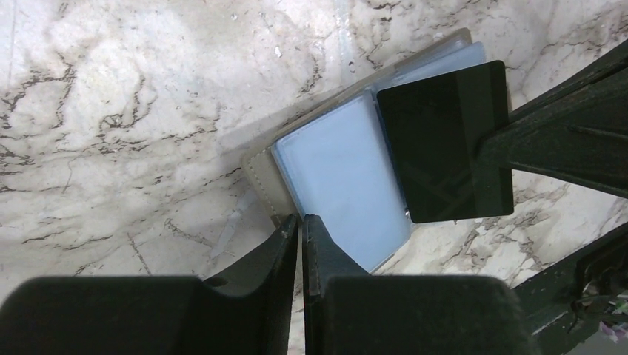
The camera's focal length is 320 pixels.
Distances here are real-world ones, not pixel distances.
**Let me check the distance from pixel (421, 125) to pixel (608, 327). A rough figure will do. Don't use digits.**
forty-two centimetres

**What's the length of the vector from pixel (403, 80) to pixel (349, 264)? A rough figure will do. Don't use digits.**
eleven centimetres

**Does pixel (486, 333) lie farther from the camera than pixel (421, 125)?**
no

